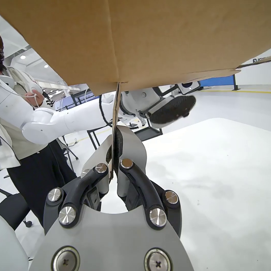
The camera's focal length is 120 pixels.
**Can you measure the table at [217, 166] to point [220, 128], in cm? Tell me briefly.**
About 24.1 centimetres.

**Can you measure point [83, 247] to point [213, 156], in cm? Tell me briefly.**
About 44.4 centimetres.

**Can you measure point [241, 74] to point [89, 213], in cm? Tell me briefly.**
About 379.7 centimetres.

